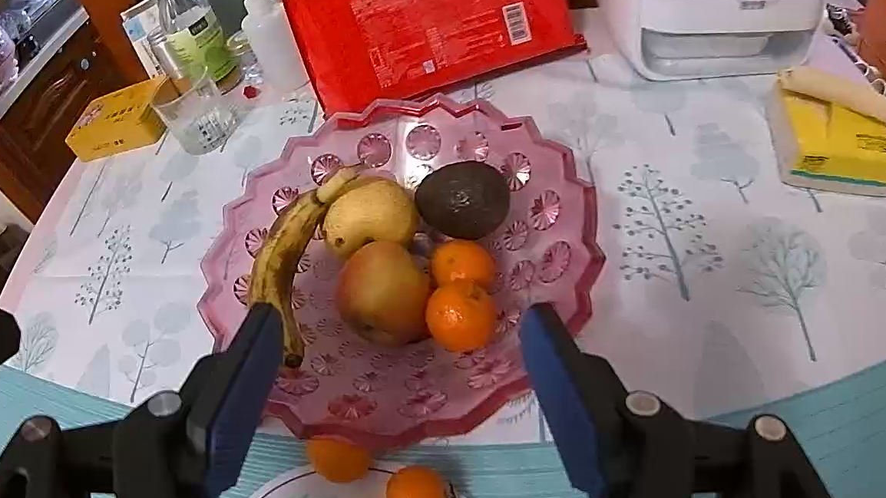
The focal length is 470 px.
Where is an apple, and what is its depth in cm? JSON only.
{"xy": [381, 293], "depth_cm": 27.8}
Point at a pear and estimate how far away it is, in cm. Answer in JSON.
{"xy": [374, 216], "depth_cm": 32.5}
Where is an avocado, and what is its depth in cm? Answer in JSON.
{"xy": [464, 202], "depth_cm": 31.7}
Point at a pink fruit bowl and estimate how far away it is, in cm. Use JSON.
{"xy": [562, 151], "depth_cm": 31.2}
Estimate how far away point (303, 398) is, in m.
0.255
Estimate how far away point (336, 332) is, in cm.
33.1
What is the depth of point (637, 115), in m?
0.408
